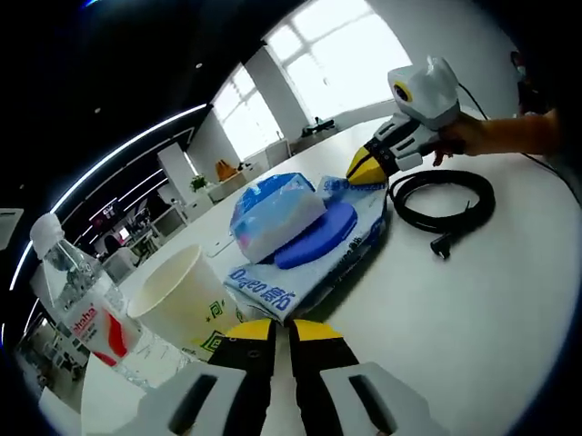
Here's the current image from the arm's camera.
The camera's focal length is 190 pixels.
Q1. Teleop here, how wide is the blue plastic-wrapped tissue pack at (275, 209) so I can set the jaws? Roughly is fine.
A1. 4 inches wide.

Q2. Depth of the white-and-blue tissue pack at (284, 294) from the viewer? Roughly is fine.
A2. The white-and-blue tissue pack at (284, 294) sits about 5 inches away.

Q3. Which one is less deep in the scene, the blue plastic-wrapped tissue pack at (275, 209) or the white paper cup at (183, 303)?
A3. Looks like the white paper cup.

